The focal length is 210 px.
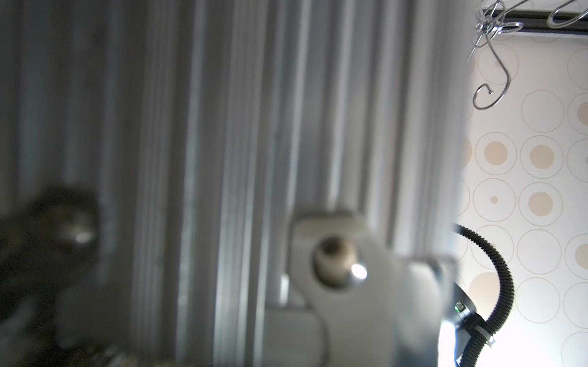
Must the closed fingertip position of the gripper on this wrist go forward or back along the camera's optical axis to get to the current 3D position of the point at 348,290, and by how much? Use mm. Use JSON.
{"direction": "back", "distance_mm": 60}

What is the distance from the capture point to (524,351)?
1.676 ft

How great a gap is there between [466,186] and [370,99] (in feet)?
2.18

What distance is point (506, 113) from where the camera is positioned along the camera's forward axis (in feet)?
1.75

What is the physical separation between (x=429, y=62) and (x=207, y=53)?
0.128 feet

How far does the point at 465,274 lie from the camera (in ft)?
1.74

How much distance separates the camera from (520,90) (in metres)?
0.53

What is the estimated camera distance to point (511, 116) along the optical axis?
532mm

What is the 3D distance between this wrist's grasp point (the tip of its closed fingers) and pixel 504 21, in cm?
80.8

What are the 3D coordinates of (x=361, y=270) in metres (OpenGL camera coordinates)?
(0.012, -0.014, -0.036)

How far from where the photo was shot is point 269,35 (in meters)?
0.04

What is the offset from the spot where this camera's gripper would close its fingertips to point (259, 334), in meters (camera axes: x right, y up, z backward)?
(-0.006, 0.027, 0.061)

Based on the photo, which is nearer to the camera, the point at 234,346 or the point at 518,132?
the point at 234,346

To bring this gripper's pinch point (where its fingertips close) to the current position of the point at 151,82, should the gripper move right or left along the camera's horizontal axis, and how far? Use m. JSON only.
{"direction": "left", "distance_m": 0.022}

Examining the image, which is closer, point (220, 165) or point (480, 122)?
point (220, 165)

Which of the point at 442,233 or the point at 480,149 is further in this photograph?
the point at 480,149

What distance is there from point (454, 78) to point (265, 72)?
50mm

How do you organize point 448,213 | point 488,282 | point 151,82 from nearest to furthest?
point 151,82, point 448,213, point 488,282

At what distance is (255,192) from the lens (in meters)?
0.04

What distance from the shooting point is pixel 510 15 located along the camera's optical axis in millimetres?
511

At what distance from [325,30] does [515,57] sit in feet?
2.69

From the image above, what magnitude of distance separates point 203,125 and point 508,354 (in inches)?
33.15

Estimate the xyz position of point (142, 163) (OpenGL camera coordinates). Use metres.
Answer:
(-0.024, 0.003, -0.033)

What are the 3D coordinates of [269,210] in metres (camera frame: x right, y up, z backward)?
(-0.004, -0.004, -0.036)

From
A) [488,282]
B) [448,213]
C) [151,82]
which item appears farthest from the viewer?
[488,282]

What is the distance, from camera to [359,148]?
0.121ft
